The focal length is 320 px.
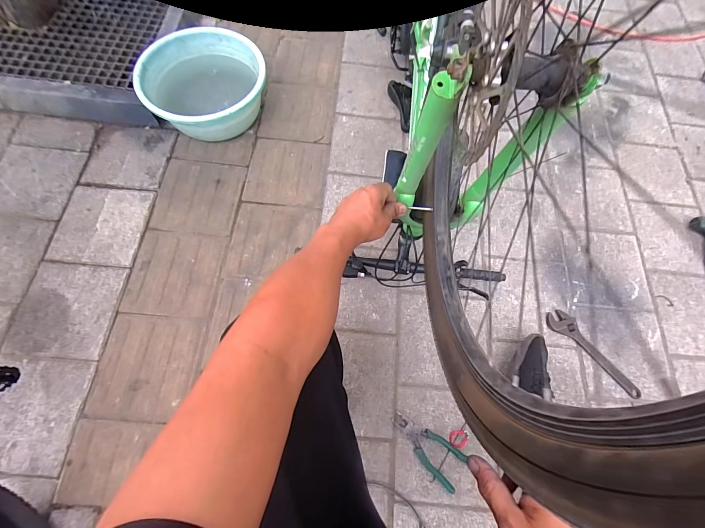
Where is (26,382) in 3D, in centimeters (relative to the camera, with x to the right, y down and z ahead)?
(-77.5, 28.2, 75.9)

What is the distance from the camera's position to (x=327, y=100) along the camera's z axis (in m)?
1.113

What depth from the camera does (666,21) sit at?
1335 millimetres

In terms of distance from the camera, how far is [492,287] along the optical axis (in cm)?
92.9

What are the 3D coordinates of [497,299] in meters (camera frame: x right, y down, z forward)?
(0.418, 0.101, 0.919)

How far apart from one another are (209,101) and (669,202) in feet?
5.148

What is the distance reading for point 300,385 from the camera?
29.4cm

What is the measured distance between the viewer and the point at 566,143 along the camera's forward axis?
1.084 meters

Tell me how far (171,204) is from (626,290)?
53.63 inches

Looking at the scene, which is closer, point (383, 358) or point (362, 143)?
point (383, 358)

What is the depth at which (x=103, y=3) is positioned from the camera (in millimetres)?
1291

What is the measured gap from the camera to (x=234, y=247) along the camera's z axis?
926 millimetres

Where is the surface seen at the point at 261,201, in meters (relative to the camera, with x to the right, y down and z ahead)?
(-0.278, -0.192, 0.982)

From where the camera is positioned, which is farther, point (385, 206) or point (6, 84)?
point (6, 84)

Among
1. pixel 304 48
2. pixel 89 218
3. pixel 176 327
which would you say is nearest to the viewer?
pixel 176 327

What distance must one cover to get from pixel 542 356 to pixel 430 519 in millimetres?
457

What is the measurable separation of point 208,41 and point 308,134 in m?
0.422

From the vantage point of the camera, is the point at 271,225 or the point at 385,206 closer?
the point at 385,206

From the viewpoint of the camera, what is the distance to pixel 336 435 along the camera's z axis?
384mm

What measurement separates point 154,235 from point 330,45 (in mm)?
938

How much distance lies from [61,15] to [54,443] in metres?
1.545

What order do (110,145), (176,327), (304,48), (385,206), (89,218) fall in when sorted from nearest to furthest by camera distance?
(385,206) → (176,327) → (89,218) → (110,145) → (304,48)

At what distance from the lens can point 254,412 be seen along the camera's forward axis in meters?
0.222
